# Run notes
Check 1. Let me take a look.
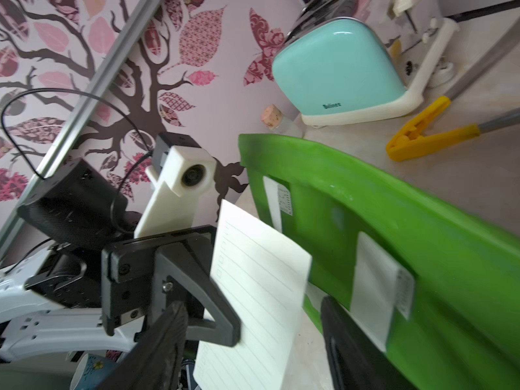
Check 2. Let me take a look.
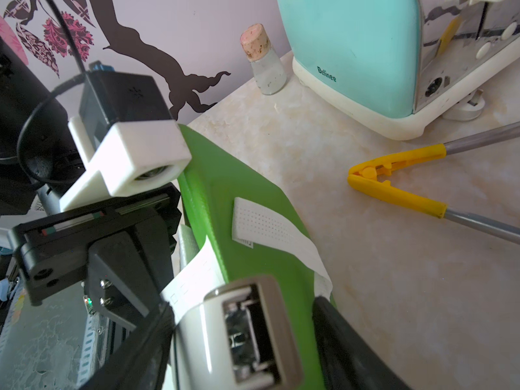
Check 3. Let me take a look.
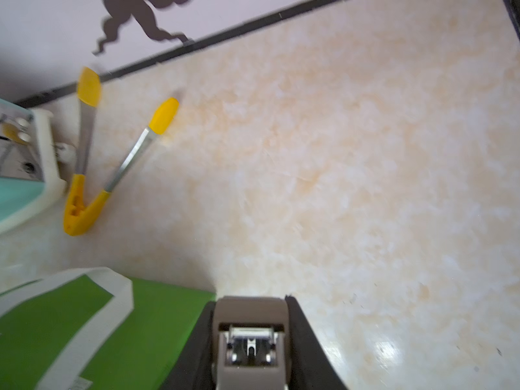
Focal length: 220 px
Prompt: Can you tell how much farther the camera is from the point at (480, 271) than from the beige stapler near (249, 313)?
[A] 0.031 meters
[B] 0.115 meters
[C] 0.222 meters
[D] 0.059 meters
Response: C

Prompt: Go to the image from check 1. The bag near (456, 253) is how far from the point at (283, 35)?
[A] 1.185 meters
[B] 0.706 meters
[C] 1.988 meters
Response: B

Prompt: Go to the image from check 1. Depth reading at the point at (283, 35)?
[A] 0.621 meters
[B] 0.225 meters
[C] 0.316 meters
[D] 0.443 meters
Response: A

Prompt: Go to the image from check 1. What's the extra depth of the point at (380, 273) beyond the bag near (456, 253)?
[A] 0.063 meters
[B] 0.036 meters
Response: B

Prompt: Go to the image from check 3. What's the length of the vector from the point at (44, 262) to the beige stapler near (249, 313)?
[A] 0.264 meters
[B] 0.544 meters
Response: B

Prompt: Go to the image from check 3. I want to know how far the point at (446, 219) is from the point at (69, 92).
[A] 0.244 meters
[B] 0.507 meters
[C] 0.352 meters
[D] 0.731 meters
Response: D

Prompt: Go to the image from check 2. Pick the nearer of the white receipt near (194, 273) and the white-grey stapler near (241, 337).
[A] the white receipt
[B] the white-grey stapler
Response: B

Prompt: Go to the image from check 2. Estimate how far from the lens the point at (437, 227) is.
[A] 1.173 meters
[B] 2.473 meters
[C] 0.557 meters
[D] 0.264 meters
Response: D

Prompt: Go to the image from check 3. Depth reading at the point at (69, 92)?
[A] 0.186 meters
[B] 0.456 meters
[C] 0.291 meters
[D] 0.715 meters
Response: B

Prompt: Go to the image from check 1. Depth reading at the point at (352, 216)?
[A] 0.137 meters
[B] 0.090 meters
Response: A

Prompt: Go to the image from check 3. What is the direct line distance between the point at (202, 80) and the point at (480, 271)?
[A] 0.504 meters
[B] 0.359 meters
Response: A

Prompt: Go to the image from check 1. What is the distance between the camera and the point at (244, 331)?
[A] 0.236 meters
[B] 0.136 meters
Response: B

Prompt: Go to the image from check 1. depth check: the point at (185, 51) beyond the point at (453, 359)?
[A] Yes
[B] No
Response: A

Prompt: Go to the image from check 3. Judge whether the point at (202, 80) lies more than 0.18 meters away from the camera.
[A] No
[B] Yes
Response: B

